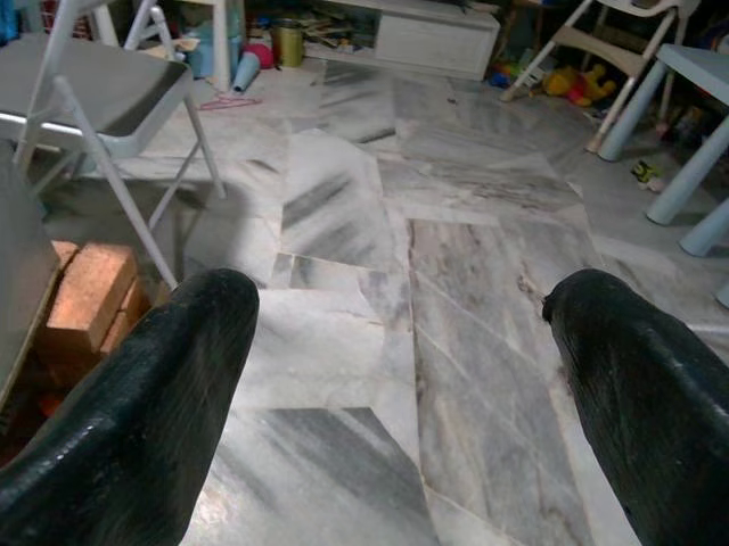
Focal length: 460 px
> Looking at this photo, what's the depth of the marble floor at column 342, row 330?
108.4 centimetres
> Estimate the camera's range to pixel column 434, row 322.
115.1 centimetres
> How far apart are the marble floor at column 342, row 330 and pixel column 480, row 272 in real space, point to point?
46.3 centimetres
